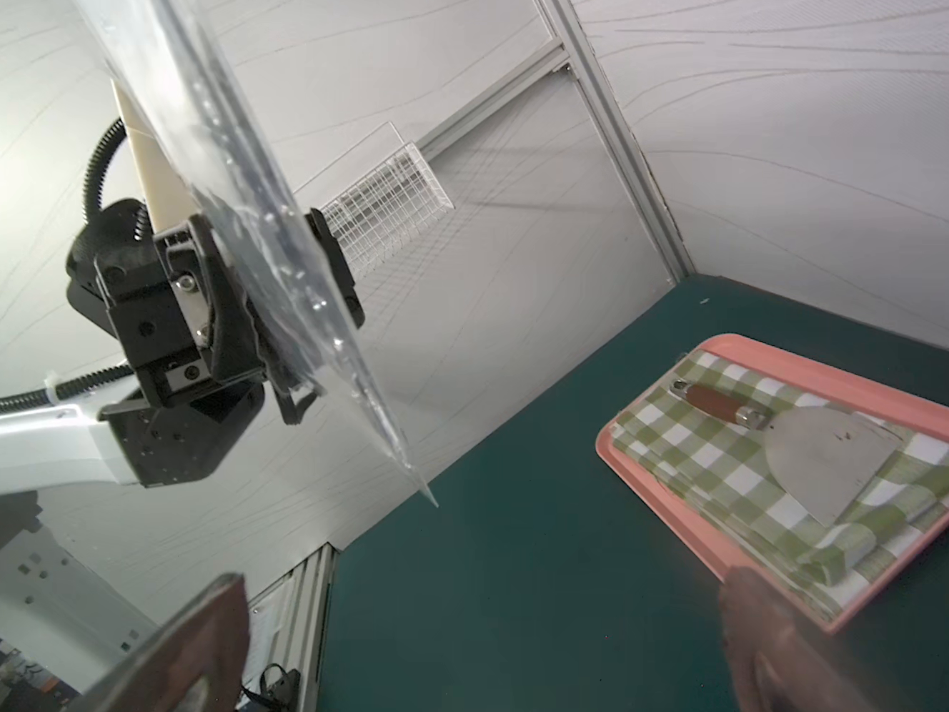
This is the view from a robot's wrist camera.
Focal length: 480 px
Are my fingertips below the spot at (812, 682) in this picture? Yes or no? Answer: No.
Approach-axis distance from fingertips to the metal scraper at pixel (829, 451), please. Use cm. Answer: 25.6 centimetres along the approach axis.
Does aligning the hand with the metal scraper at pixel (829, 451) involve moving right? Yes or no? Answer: yes
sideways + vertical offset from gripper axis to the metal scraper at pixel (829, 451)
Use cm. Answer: Shift 29.2 centimetres to the right and 17.6 centimetres down.
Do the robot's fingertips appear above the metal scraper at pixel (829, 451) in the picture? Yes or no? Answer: No.
